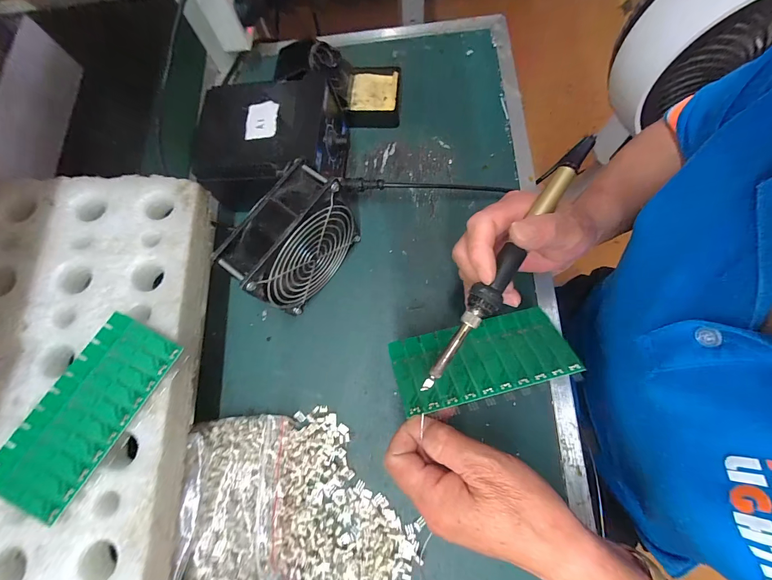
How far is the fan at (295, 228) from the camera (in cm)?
31.5
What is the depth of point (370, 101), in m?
0.396
